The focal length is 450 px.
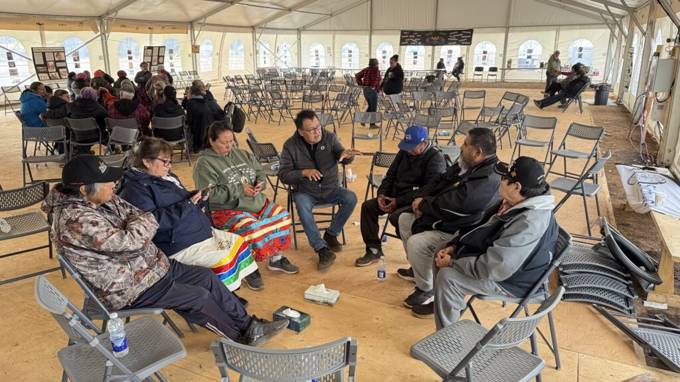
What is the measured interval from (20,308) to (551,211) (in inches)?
142

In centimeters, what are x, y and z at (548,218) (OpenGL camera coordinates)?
(108, -14, -233)

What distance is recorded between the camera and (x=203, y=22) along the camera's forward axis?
55.6ft

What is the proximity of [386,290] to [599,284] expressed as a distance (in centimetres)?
149

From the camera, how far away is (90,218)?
214 cm

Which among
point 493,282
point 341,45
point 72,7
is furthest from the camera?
point 341,45

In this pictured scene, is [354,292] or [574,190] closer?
[354,292]

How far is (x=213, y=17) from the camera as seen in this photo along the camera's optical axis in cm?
1744

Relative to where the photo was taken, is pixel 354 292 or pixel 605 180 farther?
pixel 605 180

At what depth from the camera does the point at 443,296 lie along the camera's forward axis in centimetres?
257

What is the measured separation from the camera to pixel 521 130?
26.5 ft

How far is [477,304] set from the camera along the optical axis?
322 cm

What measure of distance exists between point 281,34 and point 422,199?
71.7 feet

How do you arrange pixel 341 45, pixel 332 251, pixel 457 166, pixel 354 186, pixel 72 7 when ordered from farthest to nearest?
1. pixel 341 45
2. pixel 72 7
3. pixel 354 186
4. pixel 332 251
5. pixel 457 166

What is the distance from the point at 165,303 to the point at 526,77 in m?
21.1

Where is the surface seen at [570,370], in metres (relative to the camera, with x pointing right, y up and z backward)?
(1.30, -1.01, -2.53)

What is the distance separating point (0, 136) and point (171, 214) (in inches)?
351

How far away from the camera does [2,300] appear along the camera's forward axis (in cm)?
334

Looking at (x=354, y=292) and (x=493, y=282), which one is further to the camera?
(x=354, y=292)

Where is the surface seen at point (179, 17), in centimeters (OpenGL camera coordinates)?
(-573, 620, -1609)

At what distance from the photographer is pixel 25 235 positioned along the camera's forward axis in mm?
3391

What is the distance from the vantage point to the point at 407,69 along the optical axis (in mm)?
22859

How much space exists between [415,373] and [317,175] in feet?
5.87
